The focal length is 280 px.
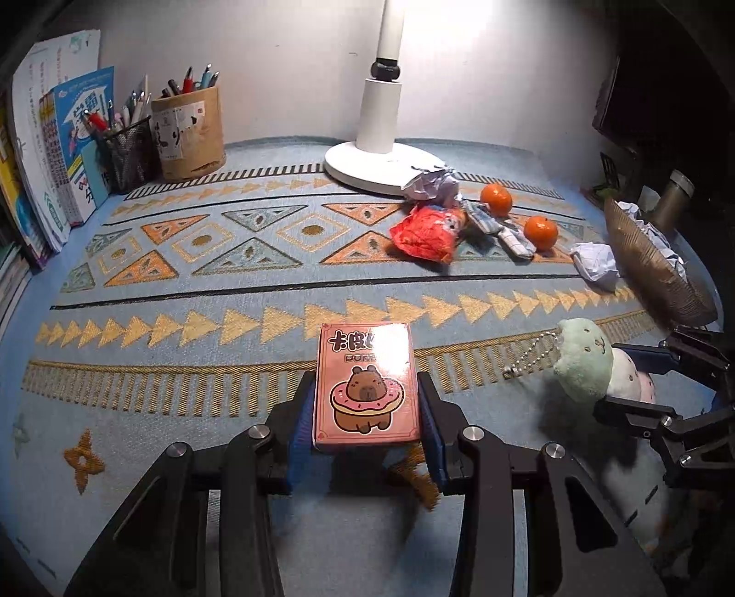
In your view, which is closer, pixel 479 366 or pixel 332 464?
pixel 332 464

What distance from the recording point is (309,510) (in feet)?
0.337

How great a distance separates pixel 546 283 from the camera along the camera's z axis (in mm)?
224

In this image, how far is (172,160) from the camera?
0.263m

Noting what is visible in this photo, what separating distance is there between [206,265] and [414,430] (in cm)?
19.1

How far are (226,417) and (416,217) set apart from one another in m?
0.206

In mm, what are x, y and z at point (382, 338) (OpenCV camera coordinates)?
(8, 14, 124)

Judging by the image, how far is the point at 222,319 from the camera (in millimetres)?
166

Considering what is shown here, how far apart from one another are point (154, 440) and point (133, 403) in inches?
1.13

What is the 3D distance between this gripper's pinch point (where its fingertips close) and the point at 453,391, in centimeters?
5.6

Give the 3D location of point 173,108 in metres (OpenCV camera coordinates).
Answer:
(-0.225, -0.234, 0.213)

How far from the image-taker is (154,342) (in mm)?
147

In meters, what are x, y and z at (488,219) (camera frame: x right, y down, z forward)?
(0.118, -0.081, 0.239)

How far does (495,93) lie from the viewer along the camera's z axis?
0.331 metres

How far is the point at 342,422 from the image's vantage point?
98mm

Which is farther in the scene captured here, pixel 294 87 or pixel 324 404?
pixel 294 87

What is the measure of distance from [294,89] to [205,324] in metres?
0.353

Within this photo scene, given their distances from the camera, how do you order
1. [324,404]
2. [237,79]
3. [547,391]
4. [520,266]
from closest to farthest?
[324,404] < [547,391] < [520,266] < [237,79]

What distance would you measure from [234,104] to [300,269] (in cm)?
32.1

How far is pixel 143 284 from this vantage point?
0.176 m

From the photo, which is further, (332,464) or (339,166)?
(339,166)

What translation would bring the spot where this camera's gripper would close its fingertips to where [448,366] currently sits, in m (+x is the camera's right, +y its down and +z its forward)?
(0.051, 0.001, 0.030)

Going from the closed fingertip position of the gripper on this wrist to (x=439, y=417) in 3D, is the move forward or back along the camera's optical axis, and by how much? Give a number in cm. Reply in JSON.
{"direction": "back", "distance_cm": 4.2}

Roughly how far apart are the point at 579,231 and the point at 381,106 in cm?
32.8

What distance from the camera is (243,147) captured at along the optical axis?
13.93 inches

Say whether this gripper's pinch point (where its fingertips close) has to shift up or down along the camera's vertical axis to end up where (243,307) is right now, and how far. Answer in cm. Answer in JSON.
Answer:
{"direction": "up", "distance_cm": 3.4}

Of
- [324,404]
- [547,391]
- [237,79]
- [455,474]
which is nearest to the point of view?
[455,474]
